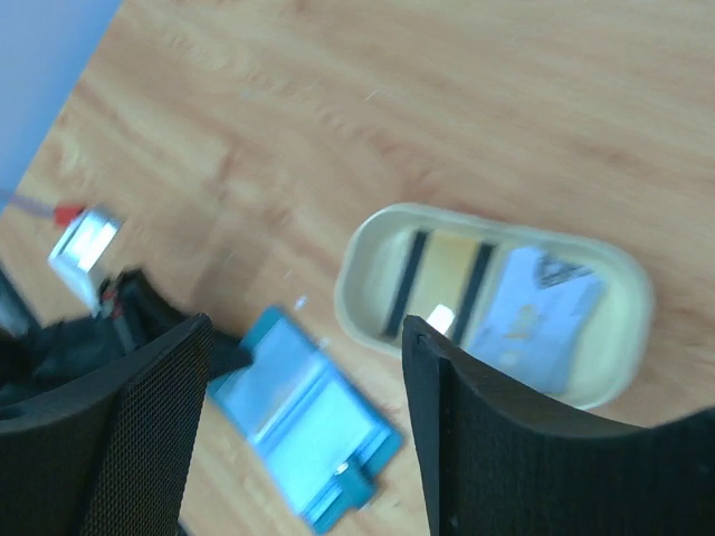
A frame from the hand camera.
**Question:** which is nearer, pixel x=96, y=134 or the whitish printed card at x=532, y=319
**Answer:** whitish printed card at x=532, y=319

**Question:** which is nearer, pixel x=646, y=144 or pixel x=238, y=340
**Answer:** pixel x=646, y=144

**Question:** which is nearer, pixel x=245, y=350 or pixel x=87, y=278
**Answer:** pixel x=87, y=278

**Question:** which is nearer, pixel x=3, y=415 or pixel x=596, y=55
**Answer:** pixel x=3, y=415

